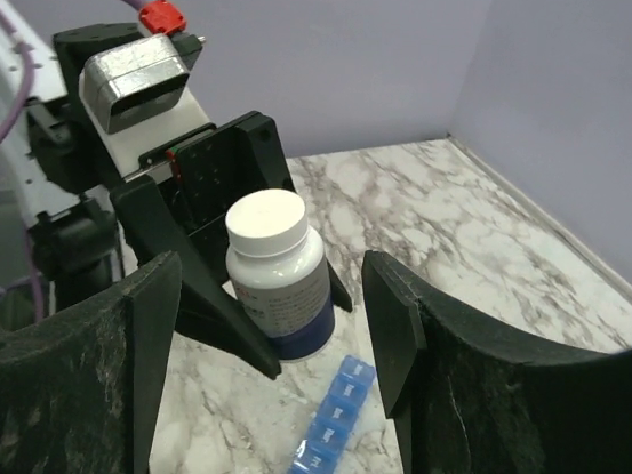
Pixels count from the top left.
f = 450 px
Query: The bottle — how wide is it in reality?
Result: 4.7 centimeters
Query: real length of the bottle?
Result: 9.0 centimeters
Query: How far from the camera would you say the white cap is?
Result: 20.7 centimeters
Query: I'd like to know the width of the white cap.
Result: 3.7 centimeters
